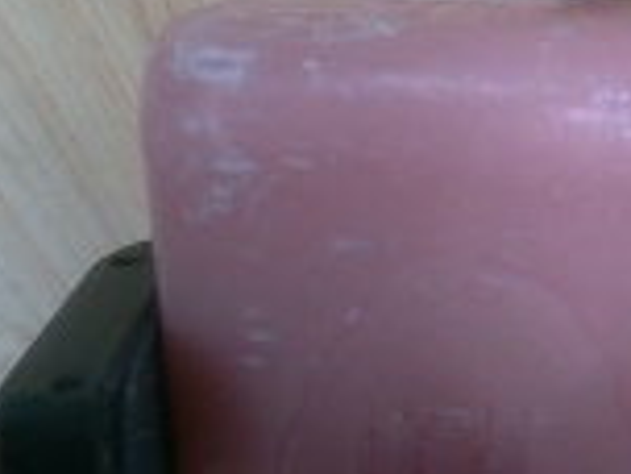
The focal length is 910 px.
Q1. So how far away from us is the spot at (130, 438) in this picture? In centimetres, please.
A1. Approx. 7.1 cm

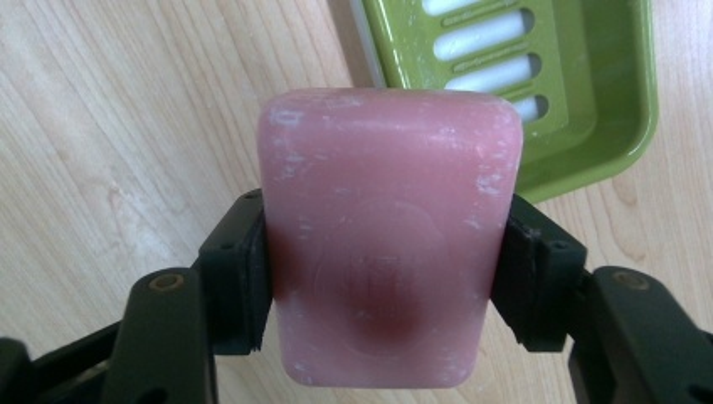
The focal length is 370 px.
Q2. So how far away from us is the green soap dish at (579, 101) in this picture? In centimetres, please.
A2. Approx. 14.7 cm

